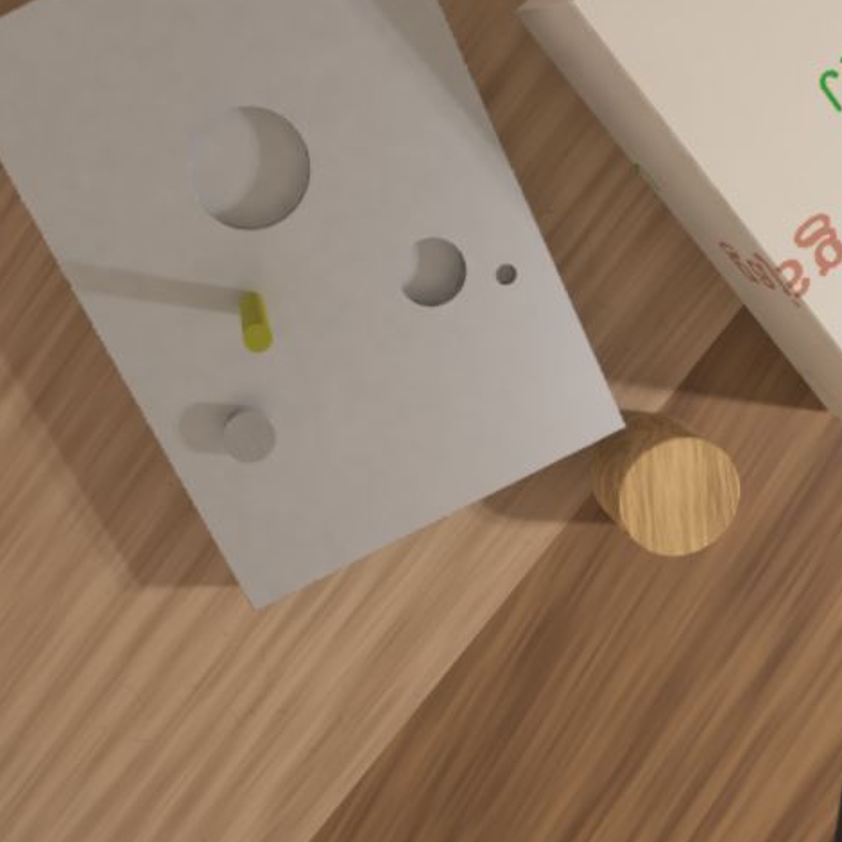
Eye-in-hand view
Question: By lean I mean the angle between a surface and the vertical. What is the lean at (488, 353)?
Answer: About 90 degrees.

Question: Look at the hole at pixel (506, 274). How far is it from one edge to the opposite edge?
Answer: About 0.6 cm.

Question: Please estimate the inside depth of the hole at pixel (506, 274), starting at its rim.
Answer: About 0.5 cm.

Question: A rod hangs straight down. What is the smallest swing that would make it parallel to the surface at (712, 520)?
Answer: About 90 degrees.

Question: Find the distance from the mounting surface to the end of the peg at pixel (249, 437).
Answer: About 0.7 cm.

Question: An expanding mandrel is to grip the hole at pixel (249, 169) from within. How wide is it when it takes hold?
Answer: About 3.4 cm.

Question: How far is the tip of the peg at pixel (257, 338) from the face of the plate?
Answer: About 4.8 cm.

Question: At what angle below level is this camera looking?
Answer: About 72 degrees.

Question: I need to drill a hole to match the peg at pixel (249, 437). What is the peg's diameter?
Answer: About 1.5 cm.

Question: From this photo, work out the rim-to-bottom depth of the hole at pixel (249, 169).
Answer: About 0.8 cm.

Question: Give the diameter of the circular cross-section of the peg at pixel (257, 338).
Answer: About 0.7 cm.

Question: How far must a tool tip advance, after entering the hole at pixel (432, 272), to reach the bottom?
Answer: About 0.8 cm.

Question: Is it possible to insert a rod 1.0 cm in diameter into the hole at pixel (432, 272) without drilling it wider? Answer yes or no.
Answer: Yes.

